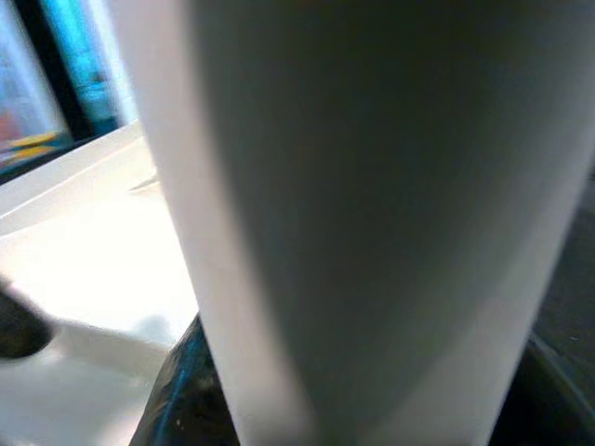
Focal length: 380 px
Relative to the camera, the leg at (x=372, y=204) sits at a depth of 43 mm.
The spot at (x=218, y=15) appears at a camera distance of 39 mm.
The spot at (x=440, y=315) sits 52 mm from the camera.
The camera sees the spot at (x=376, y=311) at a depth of 49 mm.
